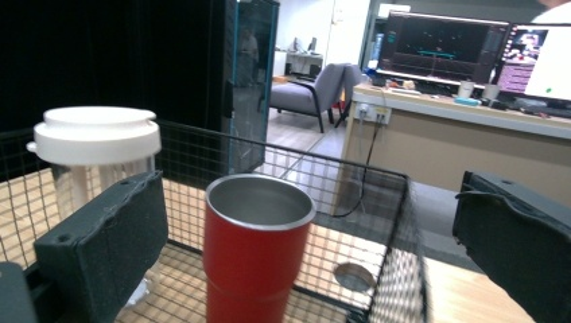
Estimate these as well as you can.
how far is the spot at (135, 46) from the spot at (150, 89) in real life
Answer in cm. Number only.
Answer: 20.4
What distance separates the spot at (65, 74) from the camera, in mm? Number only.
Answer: 1125
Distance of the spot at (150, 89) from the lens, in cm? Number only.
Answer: 143.5
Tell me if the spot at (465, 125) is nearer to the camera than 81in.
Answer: yes
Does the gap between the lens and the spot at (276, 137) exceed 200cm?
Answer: yes
